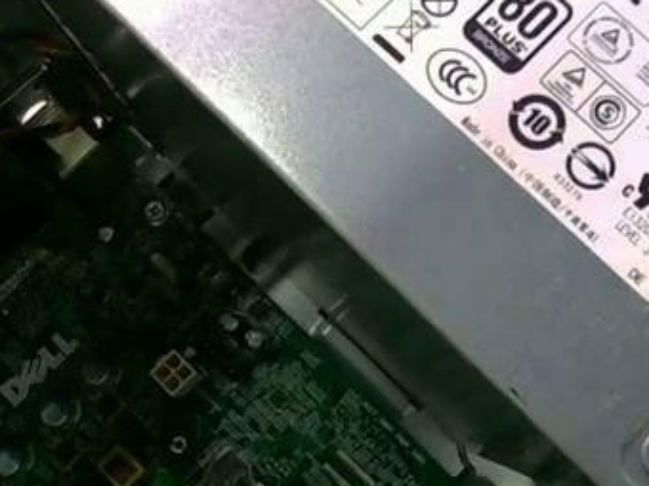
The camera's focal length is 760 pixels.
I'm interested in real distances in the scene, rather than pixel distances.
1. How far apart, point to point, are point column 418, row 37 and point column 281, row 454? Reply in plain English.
Straight-line distance, point column 418, row 37 to point column 281, row 454: 15.7 cm.
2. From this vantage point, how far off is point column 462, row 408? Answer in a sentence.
The camera sees point column 462, row 408 at a depth of 13.3 cm.
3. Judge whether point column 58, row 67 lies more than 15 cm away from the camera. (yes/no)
Yes
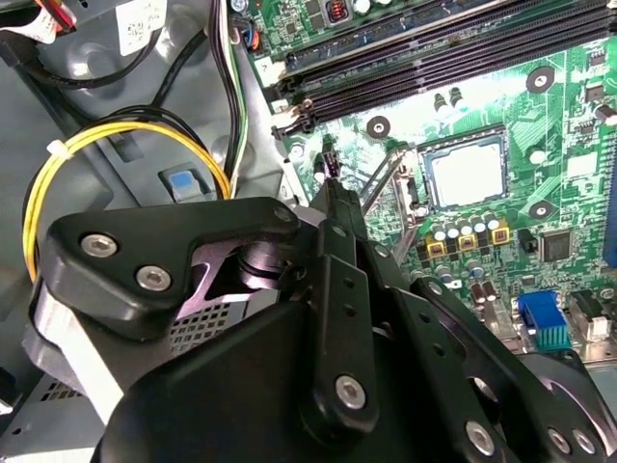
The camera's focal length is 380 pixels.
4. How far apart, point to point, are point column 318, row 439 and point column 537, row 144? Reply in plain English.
Straight-line distance, point column 318, row 439 to point column 537, row 144: 19.1 cm.
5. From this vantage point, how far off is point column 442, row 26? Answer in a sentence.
The camera sees point column 442, row 26 at a depth of 15.8 cm.
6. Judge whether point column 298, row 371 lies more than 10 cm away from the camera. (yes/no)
No
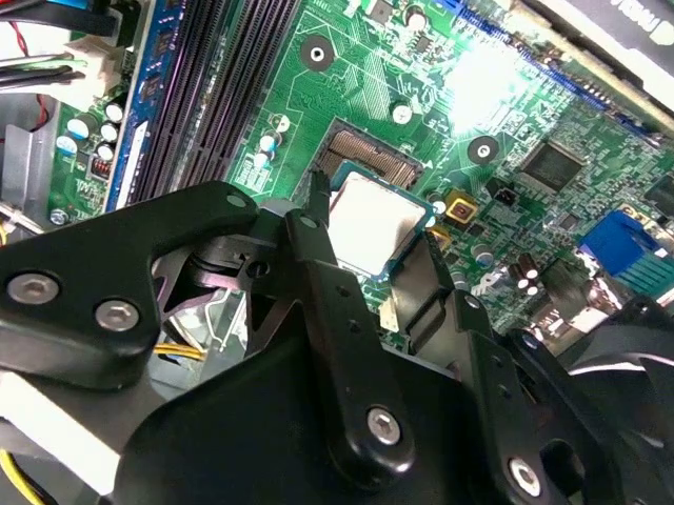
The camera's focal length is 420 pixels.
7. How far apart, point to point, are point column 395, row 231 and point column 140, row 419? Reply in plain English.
Straight-line distance, point column 395, row 231 to point column 140, row 419: 10.7 cm.
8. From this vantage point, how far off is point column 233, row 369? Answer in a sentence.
The camera sees point column 233, row 369 at a depth of 6.9 cm.
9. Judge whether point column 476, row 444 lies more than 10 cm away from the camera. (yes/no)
No
